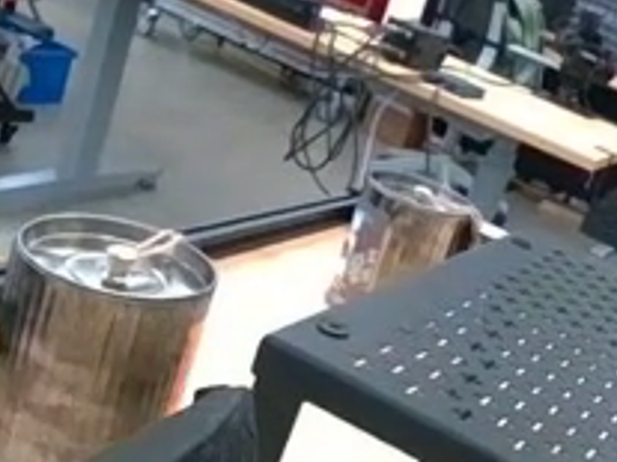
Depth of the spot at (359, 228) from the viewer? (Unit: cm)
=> The camera is 64.4 cm from the spot at (359, 228).
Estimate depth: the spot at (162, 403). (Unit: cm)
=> It's 40.4 cm away.
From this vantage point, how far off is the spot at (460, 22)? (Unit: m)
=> It's roughly 3.248 m from the lens.
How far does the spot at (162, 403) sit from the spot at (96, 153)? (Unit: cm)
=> Roughly 307.1 cm.
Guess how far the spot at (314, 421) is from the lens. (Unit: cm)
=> I'd estimate 48.5 cm.
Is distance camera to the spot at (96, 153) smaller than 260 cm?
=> No.
